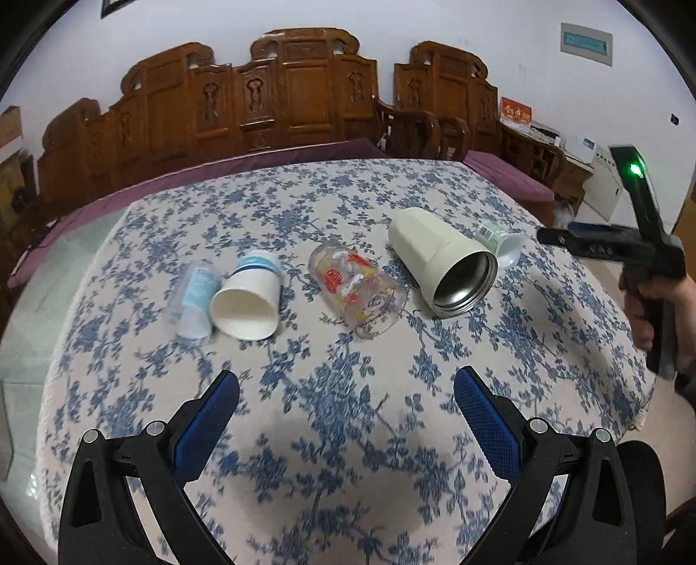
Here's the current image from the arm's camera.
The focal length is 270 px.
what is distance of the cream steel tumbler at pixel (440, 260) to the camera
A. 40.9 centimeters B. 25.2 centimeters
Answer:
B
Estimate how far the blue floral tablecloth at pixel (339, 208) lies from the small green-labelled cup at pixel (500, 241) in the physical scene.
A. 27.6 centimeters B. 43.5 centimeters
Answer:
A
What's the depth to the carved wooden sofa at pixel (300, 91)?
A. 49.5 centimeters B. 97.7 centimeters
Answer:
B
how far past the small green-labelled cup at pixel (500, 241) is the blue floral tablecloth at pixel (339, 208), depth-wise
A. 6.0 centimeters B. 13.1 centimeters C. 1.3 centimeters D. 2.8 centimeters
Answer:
B
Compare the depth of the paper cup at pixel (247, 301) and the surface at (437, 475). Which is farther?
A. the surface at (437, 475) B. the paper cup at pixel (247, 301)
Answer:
B
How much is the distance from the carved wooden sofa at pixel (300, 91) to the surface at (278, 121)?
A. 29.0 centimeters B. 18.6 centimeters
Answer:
B
